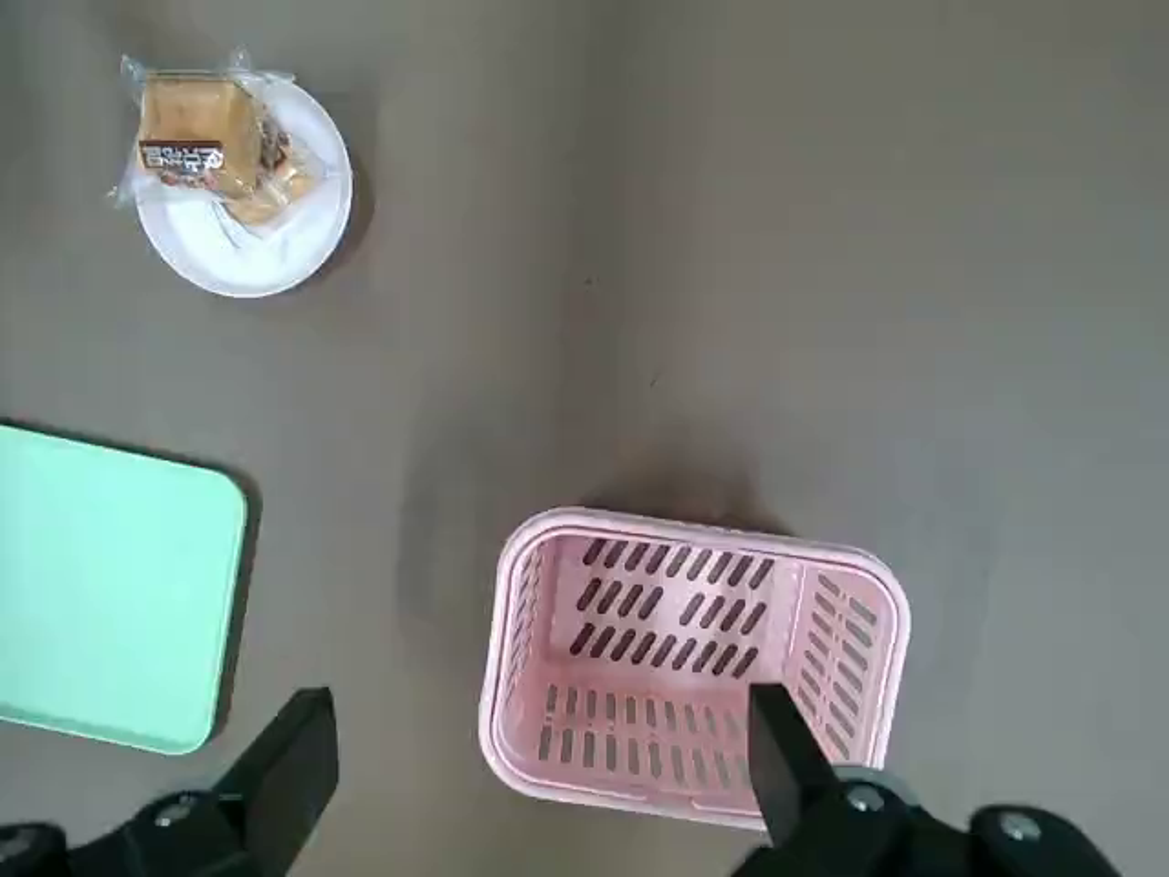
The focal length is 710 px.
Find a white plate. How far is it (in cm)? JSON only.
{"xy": [189, 232], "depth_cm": 60.0}
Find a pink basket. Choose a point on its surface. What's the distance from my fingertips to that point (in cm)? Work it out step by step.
Where the fingertips would meet: at (548, 689), depth ≈ 15.6 cm
Pink basket: at (634, 625), depth ≈ 62.4 cm
Ahead = object depth − fingertip depth = 62.4 − 15.6 = 46.8 cm
Right of the fingertips ≈ 5.1 cm
Down from the fingertips ≈ 10.8 cm
Total distance = √(ahead² + right² + down²) = √(46.8² + 5.1² + 10.8²) = 48.3 cm
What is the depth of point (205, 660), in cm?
63.6
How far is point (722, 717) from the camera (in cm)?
59.5
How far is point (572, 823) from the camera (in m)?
0.643
